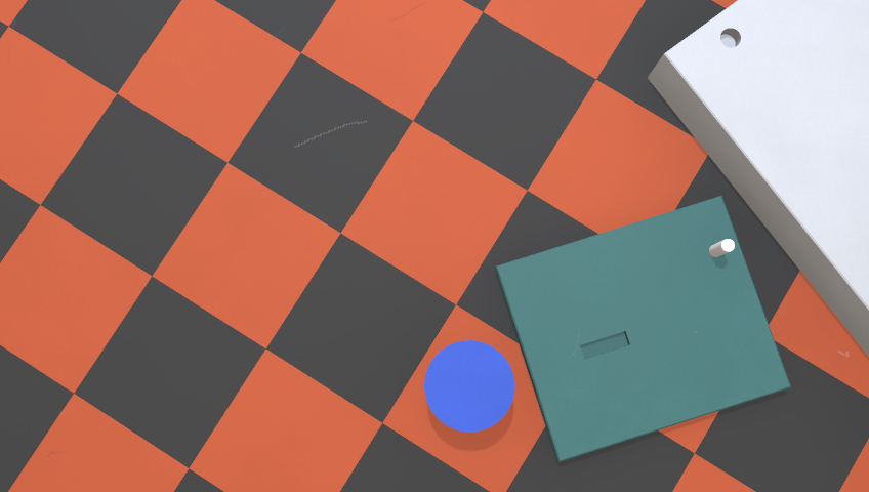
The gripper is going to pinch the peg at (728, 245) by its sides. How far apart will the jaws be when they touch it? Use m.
0.004 m
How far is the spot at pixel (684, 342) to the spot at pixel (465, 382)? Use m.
0.078 m
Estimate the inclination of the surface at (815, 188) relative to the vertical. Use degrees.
90 degrees
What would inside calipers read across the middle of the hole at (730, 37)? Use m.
0.007 m
